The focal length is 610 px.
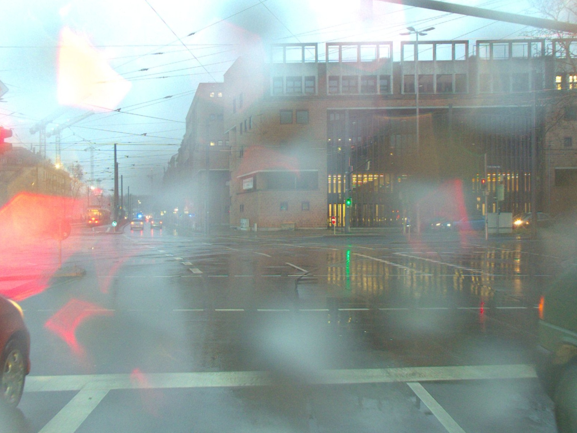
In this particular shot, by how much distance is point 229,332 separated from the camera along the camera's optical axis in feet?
25.8

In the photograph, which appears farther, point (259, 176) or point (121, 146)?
point (259, 176)

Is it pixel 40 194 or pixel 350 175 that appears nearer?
pixel 40 194

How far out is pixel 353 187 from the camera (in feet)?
199

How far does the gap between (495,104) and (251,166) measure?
28.4 m

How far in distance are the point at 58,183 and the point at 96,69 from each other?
2.41 m

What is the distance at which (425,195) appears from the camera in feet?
145

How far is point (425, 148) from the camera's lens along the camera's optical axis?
145 ft

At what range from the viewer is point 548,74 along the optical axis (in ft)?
52.2

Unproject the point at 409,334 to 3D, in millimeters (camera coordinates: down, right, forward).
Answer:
(1461, 1570, 7927)

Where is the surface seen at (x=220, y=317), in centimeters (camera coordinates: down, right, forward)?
(142, -100, 896)

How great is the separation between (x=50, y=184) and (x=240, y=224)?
218ft

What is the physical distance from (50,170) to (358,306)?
6940 mm

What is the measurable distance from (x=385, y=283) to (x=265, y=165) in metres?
27.8

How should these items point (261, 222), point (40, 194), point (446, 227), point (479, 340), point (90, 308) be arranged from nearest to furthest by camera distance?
1. point (479, 340)
2. point (90, 308)
3. point (40, 194)
4. point (446, 227)
5. point (261, 222)

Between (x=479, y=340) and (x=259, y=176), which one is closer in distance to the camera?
(x=479, y=340)

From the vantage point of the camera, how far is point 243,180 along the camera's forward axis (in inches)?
3083

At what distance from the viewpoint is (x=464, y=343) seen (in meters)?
7.33

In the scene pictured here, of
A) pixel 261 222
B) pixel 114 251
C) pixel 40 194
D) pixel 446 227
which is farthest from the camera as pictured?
pixel 261 222

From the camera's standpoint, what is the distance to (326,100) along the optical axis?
68.7m

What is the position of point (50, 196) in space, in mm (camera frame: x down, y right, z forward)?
(-392, -4979, 12551)

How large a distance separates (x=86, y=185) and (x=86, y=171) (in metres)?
0.27

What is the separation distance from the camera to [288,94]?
226 ft
